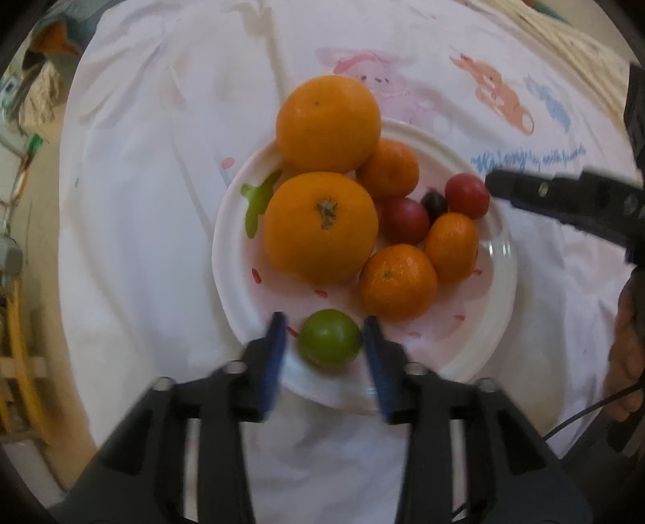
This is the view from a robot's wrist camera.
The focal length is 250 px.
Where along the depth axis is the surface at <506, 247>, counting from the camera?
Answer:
0.143 m.
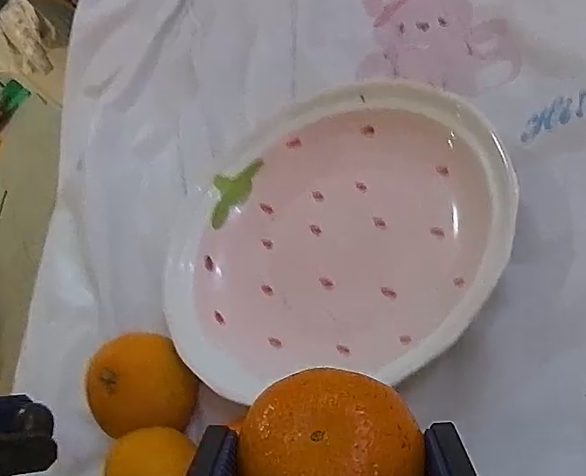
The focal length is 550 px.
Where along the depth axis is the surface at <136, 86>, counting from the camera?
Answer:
0.462 m.
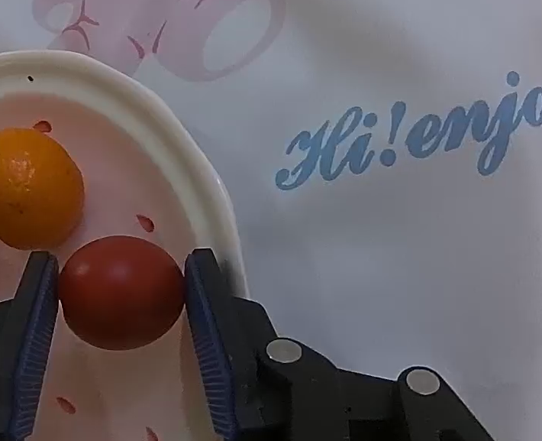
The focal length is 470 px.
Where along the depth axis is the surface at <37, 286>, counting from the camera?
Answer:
0.093 m.
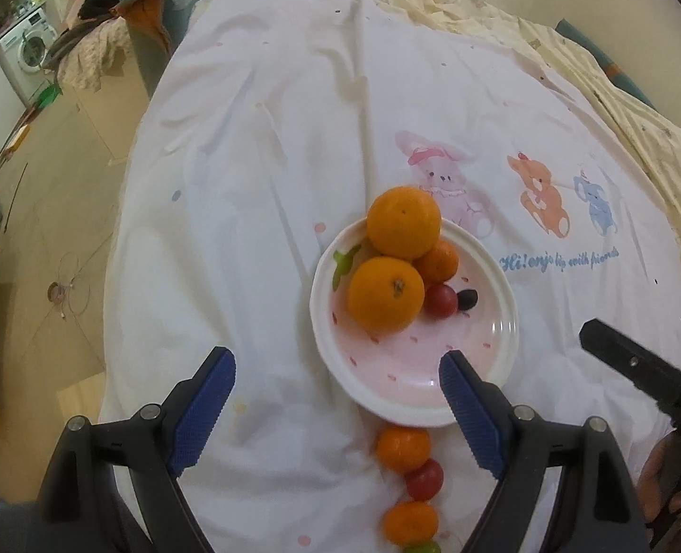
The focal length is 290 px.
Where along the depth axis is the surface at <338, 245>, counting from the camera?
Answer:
0.248 m.
